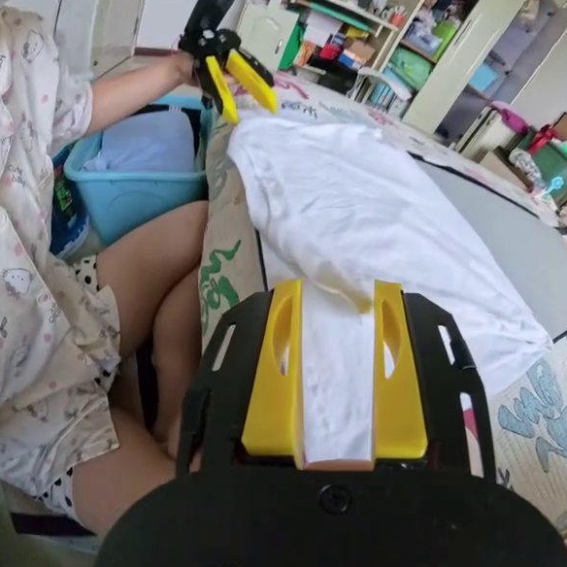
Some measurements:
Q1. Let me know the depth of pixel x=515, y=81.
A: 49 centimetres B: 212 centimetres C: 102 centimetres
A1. B

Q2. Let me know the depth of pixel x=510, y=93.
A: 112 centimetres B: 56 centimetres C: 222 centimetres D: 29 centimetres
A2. C

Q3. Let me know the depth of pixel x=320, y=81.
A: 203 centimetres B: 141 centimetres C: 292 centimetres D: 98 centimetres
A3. C

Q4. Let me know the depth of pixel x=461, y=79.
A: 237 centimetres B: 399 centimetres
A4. A

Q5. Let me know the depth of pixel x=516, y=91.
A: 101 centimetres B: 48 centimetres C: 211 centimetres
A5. C

